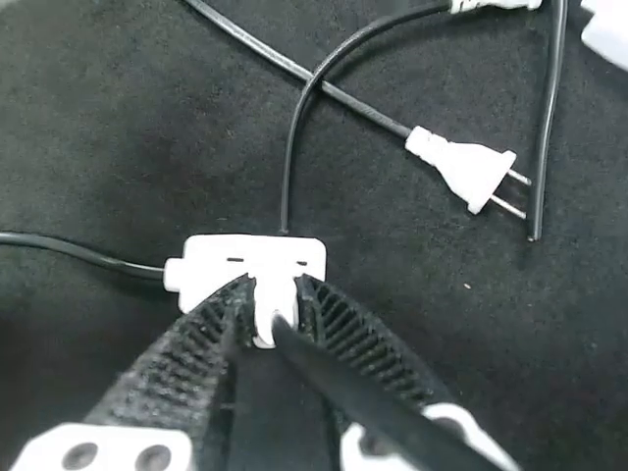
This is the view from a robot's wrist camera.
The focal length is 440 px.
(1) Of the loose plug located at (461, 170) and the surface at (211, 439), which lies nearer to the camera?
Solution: The surface at (211, 439)
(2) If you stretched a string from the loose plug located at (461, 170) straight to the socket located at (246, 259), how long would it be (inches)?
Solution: Approximately 3.5 inches
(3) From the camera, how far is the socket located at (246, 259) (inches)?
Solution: Approximately 5.9 inches
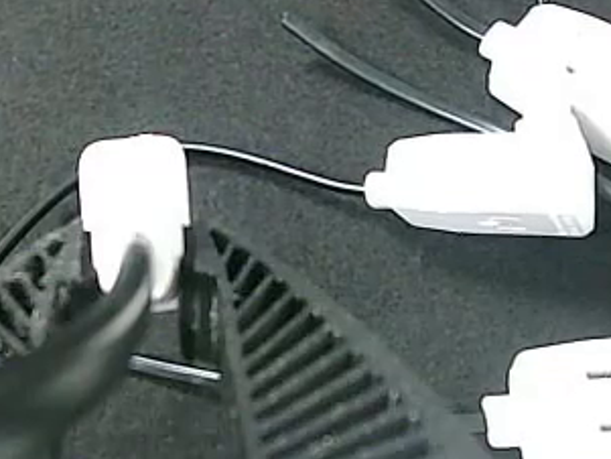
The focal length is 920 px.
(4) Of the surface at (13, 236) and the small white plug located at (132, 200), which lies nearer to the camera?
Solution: The small white plug located at (132, 200)
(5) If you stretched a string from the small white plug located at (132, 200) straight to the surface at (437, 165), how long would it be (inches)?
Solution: Approximately 5.3 inches
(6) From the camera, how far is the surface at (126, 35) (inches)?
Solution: Approximately 12.1 inches
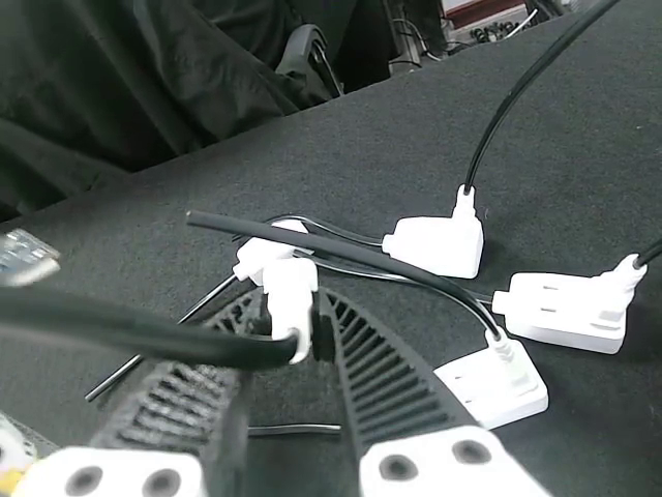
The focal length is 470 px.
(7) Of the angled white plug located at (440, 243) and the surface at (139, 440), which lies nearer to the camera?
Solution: The surface at (139, 440)
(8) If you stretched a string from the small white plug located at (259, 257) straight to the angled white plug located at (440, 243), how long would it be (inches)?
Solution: Approximately 4.5 inches
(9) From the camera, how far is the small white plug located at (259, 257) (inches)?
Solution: Approximately 11.8 inches
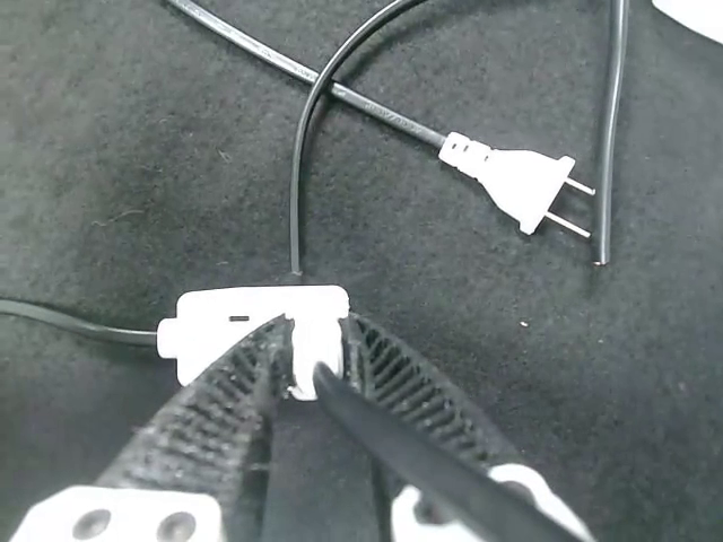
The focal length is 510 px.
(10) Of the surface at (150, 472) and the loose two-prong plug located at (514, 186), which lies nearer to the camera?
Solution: The surface at (150, 472)
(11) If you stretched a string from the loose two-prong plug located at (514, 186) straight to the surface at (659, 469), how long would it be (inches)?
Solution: Approximately 3.8 inches
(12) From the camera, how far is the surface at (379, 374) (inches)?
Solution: Approximately 4.4 inches
